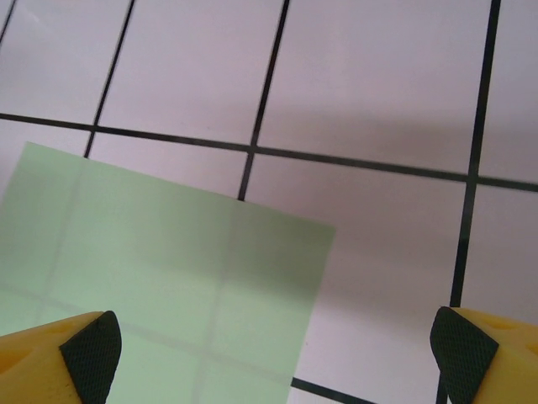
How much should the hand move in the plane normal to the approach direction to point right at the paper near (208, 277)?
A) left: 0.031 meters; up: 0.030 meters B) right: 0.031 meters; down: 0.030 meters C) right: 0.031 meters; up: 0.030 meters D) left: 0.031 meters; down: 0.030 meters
D
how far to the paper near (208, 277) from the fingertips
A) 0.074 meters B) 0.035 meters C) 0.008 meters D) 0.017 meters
A
